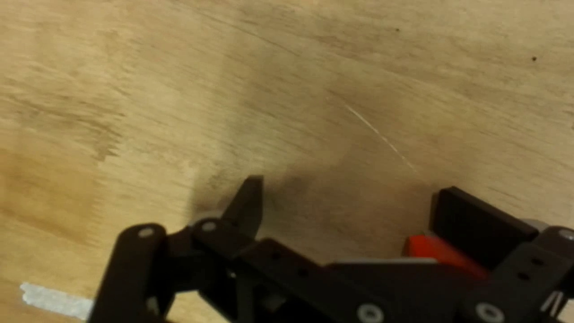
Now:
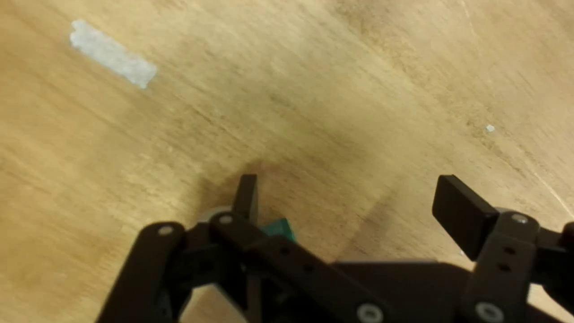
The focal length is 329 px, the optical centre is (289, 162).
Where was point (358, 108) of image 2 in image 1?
hidden
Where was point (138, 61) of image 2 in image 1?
[77, 299]
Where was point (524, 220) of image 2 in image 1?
on the gripper
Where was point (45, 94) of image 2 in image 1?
out of view
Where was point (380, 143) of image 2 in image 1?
hidden
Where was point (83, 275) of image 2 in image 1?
out of view
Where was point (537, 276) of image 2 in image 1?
on the gripper
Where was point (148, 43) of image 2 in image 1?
[79, 282]
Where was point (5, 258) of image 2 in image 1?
out of view
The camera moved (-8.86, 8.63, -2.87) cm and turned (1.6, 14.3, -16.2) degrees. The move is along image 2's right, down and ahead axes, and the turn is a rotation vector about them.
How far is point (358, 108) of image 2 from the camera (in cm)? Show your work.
Same point in image 1: hidden, so can't triangulate
Depth ≈ 18.2 cm
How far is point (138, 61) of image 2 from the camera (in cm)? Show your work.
Same point in image 1: (77, 299)
Lens distortion: small
With the camera's turn undone = (77, 299) rotated by (-1.6, -14.3, 16.2) degrees = (-112, 251)
Disparity in x = -112 − 138 = -250 px
Pixels from centre = -112 − 289 = -401 px
Depth = (focal length × move right − pixels from centre × move ahead) ÷ disparity = (329 × (-8.86) − (-401) × (-2.87)) ÷ (-250) = (-2914.94 − 1150.87) ÷ (-250) = -4065.81 ÷ (-250) = 16.3 cm
